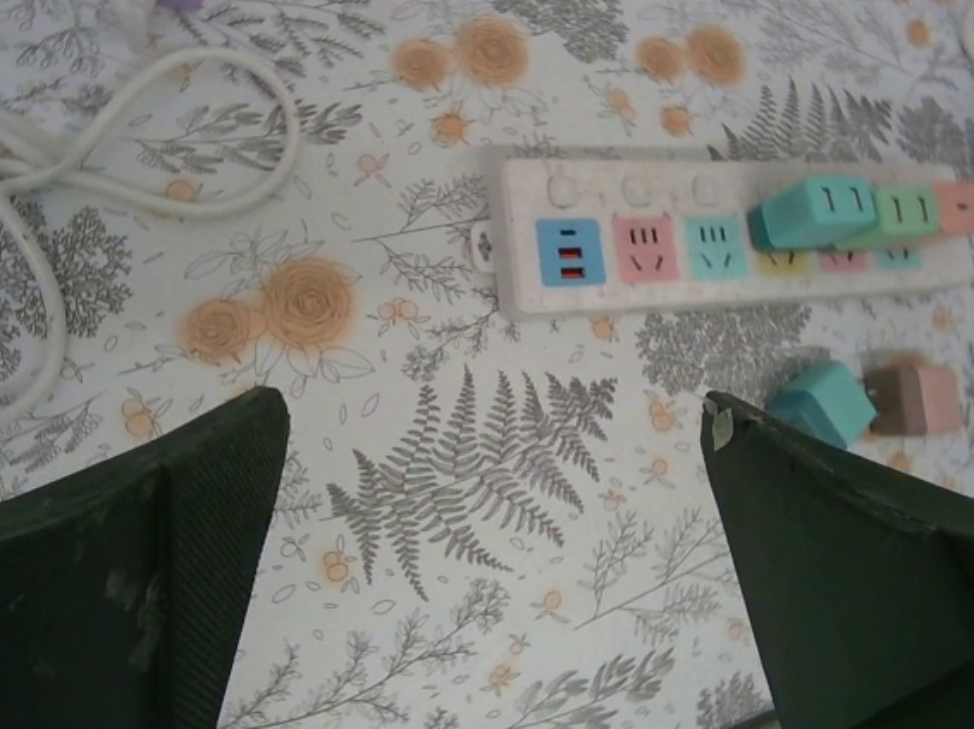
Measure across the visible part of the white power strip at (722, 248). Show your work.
Actual span: about 8.0 cm
Opposite edges: (722, 162), (722, 306)
Span in pixels = 306 - 162 = 144 px
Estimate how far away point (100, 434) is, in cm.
28.8
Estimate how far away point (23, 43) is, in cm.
30.4
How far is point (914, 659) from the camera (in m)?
0.07
